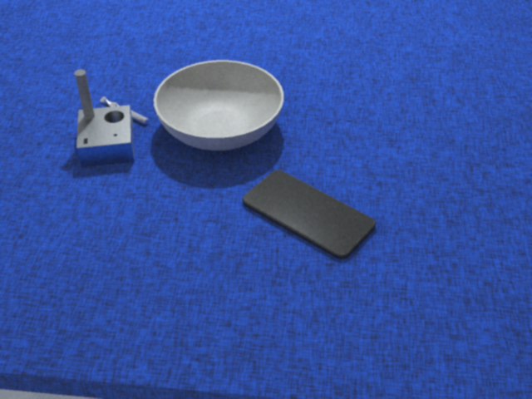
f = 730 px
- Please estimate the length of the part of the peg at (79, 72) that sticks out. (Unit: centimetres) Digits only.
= 7
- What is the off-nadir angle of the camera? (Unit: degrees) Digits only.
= 46
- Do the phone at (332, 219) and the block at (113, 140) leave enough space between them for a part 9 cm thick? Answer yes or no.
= Yes.
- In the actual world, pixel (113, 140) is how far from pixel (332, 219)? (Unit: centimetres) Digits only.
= 29
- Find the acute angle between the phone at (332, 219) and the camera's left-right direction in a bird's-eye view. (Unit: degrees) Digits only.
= 39
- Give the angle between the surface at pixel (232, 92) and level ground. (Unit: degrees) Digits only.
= 40
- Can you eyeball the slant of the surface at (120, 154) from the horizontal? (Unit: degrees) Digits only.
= 90
